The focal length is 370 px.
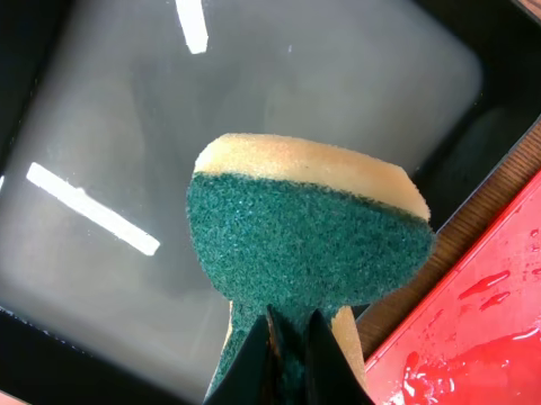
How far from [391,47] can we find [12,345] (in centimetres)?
25.3

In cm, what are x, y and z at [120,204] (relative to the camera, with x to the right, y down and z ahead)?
(-7.8, 0.1, 19.5)

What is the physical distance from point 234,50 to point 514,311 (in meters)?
0.201

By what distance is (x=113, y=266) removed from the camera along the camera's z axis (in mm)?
208

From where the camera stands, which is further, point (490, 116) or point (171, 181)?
point (171, 181)

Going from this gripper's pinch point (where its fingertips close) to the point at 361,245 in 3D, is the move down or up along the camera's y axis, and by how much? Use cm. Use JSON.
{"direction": "up", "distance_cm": 2.4}

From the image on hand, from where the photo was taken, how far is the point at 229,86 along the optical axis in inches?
6.67

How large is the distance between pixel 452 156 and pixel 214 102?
0.368 feet

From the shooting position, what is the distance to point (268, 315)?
0.283 ft

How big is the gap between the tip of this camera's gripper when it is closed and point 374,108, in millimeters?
114

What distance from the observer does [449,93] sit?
16.1cm

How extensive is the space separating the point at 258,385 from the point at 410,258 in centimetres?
4.4

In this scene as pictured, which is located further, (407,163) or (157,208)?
(157,208)

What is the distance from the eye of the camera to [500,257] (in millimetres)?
185

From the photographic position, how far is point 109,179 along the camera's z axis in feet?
0.625

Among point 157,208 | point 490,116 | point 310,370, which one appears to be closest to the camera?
point 310,370

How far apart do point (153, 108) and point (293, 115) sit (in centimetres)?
6.6

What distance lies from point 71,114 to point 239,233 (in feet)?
0.459

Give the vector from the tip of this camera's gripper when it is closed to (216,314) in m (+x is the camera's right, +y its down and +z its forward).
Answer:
(-0.036, 0.031, 0.118)

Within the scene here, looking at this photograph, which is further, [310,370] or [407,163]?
[407,163]

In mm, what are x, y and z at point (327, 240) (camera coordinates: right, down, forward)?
(13, 8, 81)

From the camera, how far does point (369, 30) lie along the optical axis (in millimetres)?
156

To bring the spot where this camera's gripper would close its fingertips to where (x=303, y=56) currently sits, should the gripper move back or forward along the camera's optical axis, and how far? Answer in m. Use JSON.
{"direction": "forward", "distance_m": 0.067}

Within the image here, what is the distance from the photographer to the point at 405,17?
152 mm

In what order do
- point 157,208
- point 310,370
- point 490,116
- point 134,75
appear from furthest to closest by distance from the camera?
point 157,208 > point 134,75 > point 490,116 > point 310,370

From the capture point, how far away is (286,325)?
8.5 cm

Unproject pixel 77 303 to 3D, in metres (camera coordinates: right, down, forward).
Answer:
(-0.112, 0.059, 0.218)
